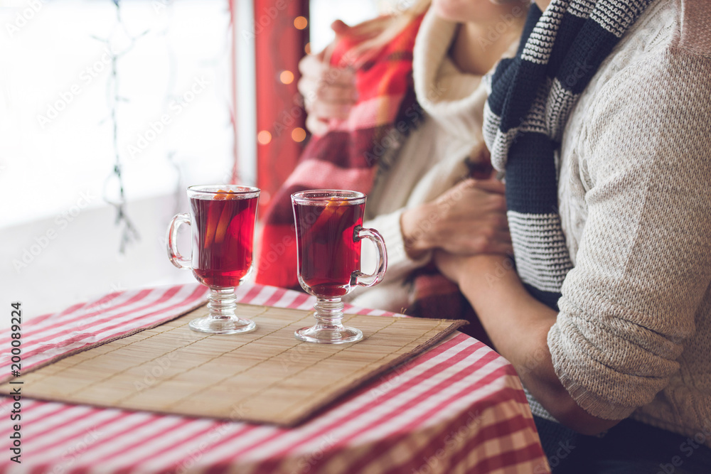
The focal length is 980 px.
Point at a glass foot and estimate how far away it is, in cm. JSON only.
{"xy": [328, 335], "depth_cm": 96.2}
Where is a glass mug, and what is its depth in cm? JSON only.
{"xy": [333, 257], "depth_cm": 95.9}
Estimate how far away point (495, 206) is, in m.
1.27
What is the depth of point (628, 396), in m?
0.97
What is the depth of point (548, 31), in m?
1.09
